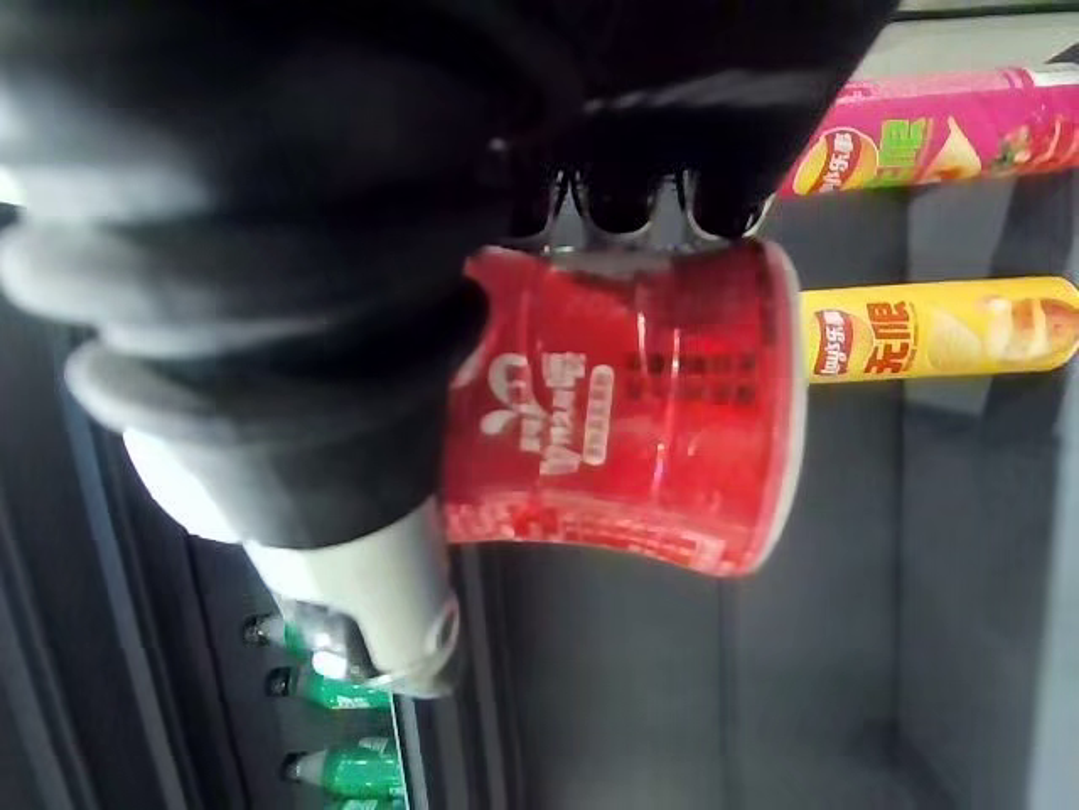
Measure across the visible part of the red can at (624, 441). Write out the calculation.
True size ≈ 5.4 cm
Opposite edges: (614, 550), (642, 256)
Size in pixels = √((642 - 614)² + (550 - 256)²) = 295 px
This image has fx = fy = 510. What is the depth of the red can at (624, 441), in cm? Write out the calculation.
Distance = focal length · true size / size in pixels = 510 · 5.4 / 295 = 9.3 cm
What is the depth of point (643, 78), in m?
0.066
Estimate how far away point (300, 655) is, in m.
0.622
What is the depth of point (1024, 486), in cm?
39.7
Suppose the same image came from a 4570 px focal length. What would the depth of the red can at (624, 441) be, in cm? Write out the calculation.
Distance = focal length · true size / size in pixels = 4570 · 5.4 / 295 = 83.7 cm
